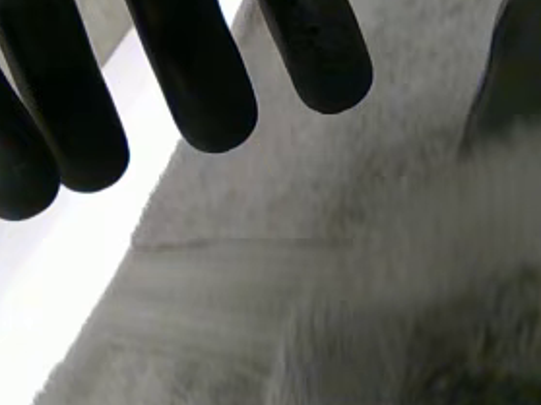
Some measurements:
Looking at this photo, is the spot at (66, 223) farther from the camera than the spot at (127, 30)? Reply YES or NO. Answer: NO
Tell me the distance between the spot at (127, 30) and the spot at (59, 293). (Unit: m) Round it. Just the number. Answer: 0.29
At what distance from the camera does the spot at (128, 72) appear, in m? Round it. Just the number. Answer: 0.53
I want to know how far the spot at (6, 289) is from the camera. (Unit: m) Round it. Just the number. Answer: 0.45
the spot at (59, 293) further than 0.2 m from cam
Reply YES or NO. Answer: YES
Pick the nearer of the spot at (43, 287) and the spot at (128, 103). Answer: spot at (43, 287)
Please give distance of the spot at (6, 289) from the spot at (128, 103). (Unit: m) Round it. Just the number. Answer: 0.14
